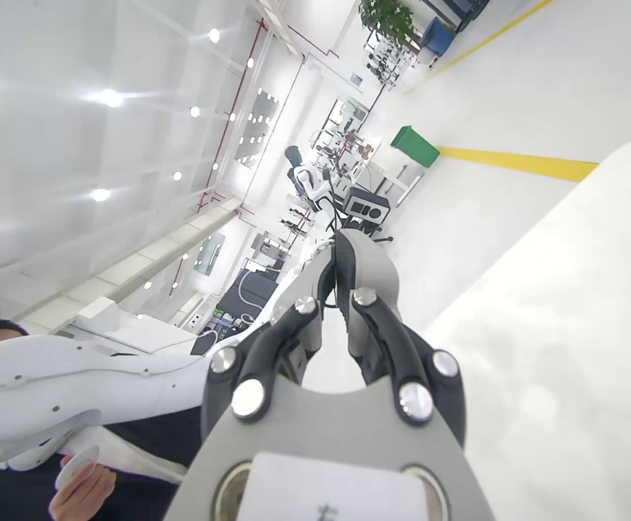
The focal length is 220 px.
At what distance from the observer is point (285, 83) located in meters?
7.311

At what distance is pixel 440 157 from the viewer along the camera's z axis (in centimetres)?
230.5

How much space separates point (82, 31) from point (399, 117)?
5.266 metres

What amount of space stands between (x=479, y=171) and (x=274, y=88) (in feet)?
26.271

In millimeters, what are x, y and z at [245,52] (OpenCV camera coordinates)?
(-2634, -5643, 6492)

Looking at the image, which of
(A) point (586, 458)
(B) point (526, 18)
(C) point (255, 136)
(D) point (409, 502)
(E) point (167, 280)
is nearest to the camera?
(D) point (409, 502)

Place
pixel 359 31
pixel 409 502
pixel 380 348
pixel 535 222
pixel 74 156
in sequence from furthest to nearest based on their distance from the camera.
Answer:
pixel 359 31 > pixel 74 156 > pixel 535 222 > pixel 380 348 > pixel 409 502

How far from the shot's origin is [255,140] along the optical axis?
7.696m

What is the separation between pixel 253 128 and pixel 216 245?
13.989ft

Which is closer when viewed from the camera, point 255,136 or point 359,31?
point 359,31

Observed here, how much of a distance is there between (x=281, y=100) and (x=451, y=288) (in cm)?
837.2

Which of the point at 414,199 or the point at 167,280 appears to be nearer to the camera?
the point at 414,199

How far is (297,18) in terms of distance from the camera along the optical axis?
20.875 feet

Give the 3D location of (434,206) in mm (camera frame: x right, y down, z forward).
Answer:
(889, -330, 1943)

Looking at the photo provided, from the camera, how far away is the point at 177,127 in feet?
17.952

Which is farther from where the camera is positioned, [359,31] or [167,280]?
[167,280]

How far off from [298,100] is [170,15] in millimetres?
3805

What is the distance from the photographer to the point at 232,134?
740.6cm

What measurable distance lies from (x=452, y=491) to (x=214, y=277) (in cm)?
838.0

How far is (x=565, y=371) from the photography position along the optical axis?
0.264m

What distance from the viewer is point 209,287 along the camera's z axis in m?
7.250

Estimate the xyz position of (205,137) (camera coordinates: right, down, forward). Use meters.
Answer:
(-3.810, -3.135, 6.467)

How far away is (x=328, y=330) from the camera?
267.1cm
